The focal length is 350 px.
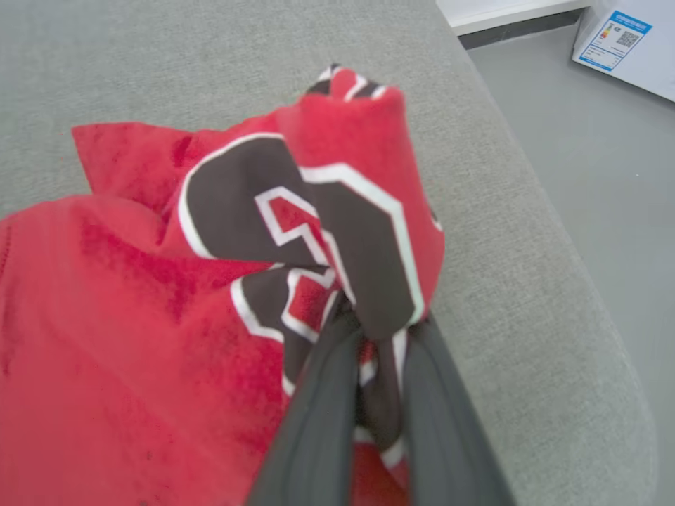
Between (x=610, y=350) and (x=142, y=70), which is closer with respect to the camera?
(x=610, y=350)

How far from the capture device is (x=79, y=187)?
195 mm

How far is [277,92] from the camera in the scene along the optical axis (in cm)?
21.6

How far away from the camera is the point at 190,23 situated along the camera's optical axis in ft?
0.773

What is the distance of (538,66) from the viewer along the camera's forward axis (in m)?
0.604

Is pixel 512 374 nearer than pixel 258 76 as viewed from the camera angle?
Yes

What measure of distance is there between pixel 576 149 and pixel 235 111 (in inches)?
23.42

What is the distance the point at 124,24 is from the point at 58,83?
2.31 inches

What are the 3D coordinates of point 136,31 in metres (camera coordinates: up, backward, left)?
(0.147, -0.234, 0.133)

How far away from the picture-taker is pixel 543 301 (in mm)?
178

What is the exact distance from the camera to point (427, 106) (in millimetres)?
215

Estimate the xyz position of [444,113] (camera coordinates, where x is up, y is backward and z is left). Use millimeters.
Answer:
(91, -214, -69)

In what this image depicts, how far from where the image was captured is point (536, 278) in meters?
0.182

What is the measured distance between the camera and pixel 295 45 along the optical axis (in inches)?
9.02

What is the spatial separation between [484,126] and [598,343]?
14.6 centimetres

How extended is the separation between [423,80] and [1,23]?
0.297 metres

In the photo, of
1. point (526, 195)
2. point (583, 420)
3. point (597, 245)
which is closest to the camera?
point (583, 420)

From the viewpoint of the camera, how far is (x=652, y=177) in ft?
1.735

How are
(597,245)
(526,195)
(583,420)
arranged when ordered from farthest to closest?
(597,245), (526,195), (583,420)

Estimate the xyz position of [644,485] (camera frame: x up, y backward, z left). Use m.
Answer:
(-0.117, -0.149, -0.153)

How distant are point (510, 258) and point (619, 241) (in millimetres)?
487

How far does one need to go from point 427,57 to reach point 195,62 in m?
0.152
